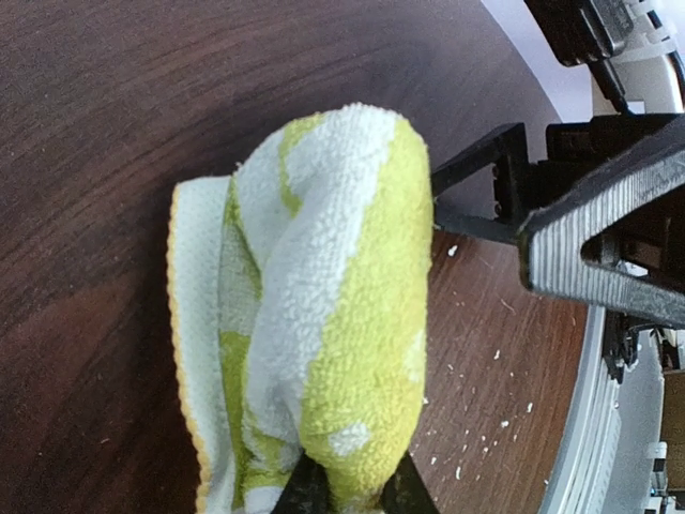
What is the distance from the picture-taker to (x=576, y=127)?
142 mm

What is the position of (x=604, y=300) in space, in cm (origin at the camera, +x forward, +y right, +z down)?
(7.5, 6.3, 0.8)

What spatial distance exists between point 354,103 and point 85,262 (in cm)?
13.3

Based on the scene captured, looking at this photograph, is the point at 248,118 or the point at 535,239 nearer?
the point at 535,239

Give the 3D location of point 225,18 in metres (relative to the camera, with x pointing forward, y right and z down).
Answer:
(0.125, -0.055, -0.109)

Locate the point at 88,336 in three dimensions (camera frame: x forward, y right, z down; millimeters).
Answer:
(79, -72, 19)

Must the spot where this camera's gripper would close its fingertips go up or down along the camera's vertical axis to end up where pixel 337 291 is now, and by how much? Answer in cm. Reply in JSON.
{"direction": "up", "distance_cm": 4.8}

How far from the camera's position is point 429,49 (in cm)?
21.9

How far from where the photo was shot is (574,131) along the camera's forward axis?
0.143m

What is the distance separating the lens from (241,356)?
0.303 feet

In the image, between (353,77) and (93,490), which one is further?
(353,77)

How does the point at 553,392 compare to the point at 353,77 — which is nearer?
the point at 353,77

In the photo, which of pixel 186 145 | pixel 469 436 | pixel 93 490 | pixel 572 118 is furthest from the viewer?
pixel 572 118

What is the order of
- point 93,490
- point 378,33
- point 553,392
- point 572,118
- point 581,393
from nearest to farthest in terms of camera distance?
point 93,490
point 378,33
point 553,392
point 581,393
point 572,118

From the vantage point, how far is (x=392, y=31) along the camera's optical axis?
19.7cm

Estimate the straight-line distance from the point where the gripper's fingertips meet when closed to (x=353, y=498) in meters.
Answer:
0.026

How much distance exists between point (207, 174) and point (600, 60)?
0.154m

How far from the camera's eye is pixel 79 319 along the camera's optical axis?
79mm

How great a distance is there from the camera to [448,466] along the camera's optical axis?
14.7 cm

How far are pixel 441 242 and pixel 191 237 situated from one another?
12.0 cm

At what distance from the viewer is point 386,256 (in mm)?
74

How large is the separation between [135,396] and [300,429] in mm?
52

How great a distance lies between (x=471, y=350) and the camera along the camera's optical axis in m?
0.171

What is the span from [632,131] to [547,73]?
1.298 ft

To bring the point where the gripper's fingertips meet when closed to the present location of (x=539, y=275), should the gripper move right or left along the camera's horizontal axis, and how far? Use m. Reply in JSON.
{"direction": "right", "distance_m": 0.041}

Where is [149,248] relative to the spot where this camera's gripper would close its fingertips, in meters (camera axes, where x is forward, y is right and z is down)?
(0.002, -0.061, -0.058)

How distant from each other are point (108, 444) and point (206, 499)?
31 mm
